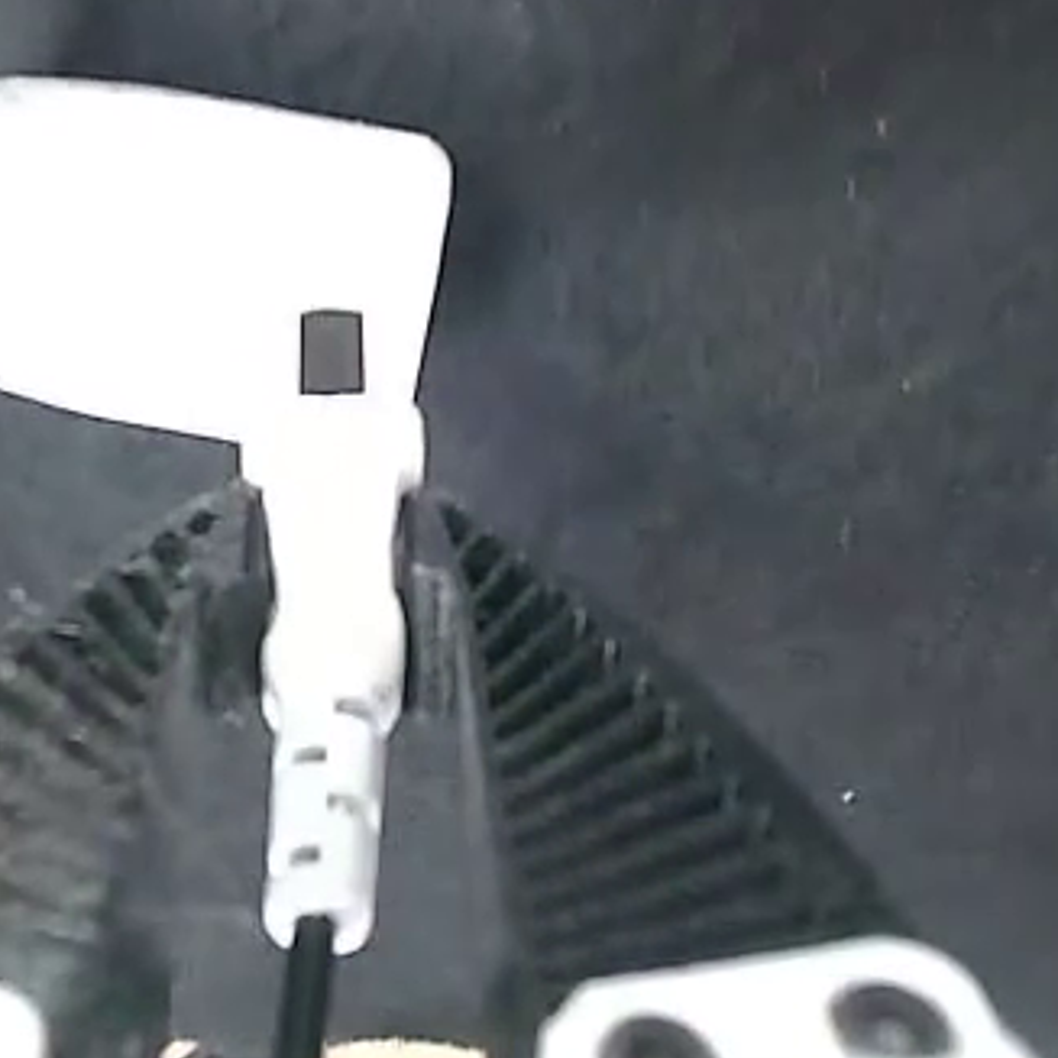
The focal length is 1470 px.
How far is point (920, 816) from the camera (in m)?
0.211
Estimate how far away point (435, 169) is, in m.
0.145
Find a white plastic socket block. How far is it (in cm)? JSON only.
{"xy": [131, 244], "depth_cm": 14.4}
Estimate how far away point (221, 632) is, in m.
0.115
